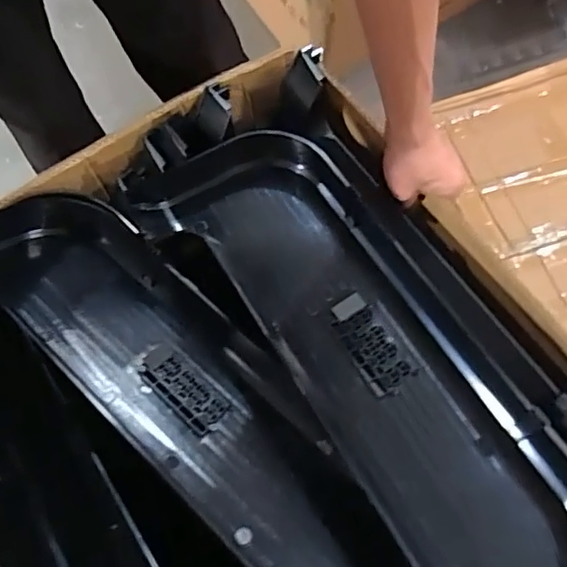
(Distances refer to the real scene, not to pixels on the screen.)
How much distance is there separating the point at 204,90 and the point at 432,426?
39.6 centimetres

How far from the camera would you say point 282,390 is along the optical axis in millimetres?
530

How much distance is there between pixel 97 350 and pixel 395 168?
322 millimetres

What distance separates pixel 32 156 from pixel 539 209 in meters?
0.752

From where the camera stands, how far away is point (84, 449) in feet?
1.782

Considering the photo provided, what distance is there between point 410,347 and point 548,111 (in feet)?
2.084

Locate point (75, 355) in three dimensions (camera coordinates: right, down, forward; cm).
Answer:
(-18.2, 6.3, 49.7)

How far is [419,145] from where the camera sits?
522mm

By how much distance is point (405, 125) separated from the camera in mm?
497

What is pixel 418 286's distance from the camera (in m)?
0.542

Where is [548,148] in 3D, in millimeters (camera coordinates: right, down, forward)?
(423, -215, 942)

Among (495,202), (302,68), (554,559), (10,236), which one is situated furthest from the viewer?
(495,202)

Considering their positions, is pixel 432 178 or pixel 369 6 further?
pixel 432 178

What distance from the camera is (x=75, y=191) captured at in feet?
1.993

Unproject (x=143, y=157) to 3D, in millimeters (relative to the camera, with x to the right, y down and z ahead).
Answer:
(-149, -133, 611)

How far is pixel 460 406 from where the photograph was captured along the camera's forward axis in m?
0.477

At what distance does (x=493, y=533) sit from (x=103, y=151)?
1.636 feet

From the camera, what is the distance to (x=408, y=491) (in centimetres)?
45.5

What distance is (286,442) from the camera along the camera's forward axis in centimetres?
51.4

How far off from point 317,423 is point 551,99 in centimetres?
72.1

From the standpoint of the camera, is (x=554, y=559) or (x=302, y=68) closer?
(x=554, y=559)

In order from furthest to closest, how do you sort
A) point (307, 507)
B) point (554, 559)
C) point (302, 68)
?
point (302, 68) > point (307, 507) > point (554, 559)

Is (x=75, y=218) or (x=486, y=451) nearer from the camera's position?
(x=486, y=451)
